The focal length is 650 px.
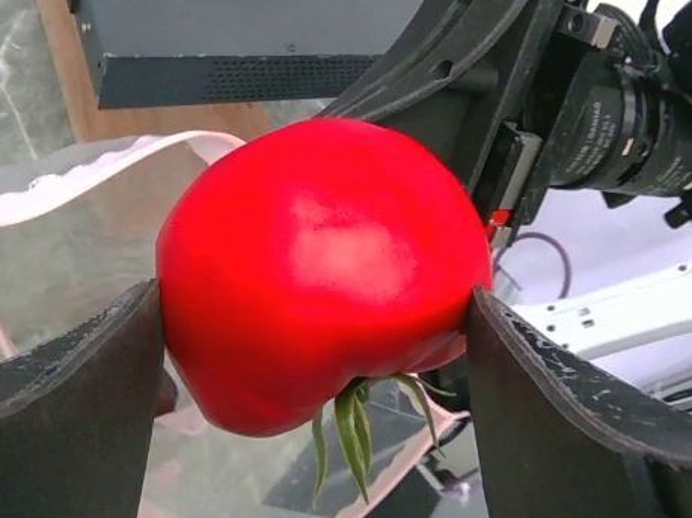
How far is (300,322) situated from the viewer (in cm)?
12.4

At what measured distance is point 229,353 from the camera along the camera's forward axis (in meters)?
0.130

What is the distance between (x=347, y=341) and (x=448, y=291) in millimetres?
24

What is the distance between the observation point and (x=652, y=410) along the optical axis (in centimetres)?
8.2

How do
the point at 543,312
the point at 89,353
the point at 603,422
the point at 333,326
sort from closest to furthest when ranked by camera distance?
the point at 603,422 < the point at 89,353 < the point at 333,326 < the point at 543,312

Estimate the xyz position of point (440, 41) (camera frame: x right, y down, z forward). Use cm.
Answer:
(3.3, -7.6, 22.2)

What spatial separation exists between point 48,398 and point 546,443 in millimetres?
65

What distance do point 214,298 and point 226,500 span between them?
1.390ft

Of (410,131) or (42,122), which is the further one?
(42,122)

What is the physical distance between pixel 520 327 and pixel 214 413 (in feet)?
0.223

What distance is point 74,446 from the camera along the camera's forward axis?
0.302 feet

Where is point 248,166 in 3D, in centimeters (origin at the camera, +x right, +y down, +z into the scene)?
(-2.1, -2.0, 13.6)

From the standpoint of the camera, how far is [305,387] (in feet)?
0.429

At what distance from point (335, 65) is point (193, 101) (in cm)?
8.2

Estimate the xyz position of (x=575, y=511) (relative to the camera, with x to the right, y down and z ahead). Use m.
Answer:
(0.027, 0.029, 0.077)

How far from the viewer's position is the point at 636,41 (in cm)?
24.4

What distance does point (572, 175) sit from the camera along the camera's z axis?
0.844 ft

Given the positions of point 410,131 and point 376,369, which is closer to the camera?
point 376,369

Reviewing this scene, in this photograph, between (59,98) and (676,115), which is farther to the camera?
(59,98)

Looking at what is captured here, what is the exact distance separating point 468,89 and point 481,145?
2.0 centimetres

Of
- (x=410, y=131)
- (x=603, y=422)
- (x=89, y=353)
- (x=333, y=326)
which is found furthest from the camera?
(x=410, y=131)

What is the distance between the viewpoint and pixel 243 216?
0.130 m

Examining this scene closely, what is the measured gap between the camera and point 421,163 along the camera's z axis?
0.143 m
